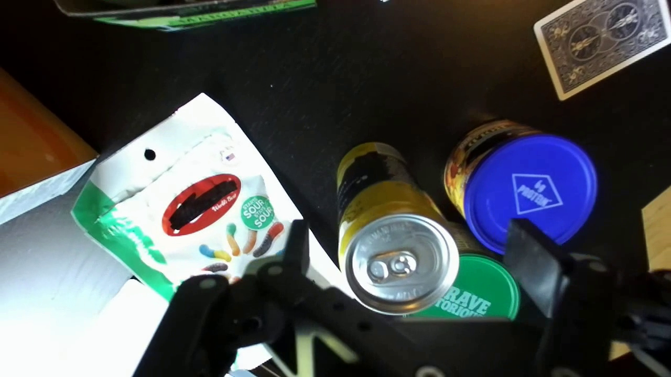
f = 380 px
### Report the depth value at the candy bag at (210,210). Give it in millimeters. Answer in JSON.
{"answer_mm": 315}

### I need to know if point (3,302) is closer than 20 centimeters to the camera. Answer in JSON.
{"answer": false}

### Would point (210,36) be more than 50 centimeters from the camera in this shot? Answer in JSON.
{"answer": false}

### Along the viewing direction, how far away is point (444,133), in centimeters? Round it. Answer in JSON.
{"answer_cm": 30}

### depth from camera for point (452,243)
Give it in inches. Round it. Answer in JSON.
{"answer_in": 7}

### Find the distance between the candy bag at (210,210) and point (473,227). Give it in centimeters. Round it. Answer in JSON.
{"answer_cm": 20}

